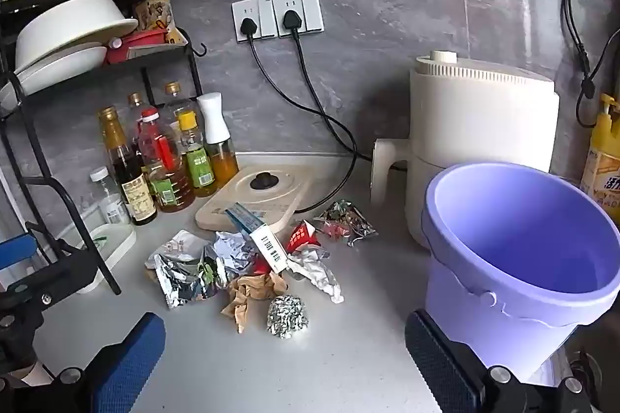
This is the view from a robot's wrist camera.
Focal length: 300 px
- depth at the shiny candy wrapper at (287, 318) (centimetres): 31.3
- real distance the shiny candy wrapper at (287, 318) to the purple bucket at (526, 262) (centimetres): 28.3
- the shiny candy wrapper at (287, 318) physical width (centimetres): 4.3
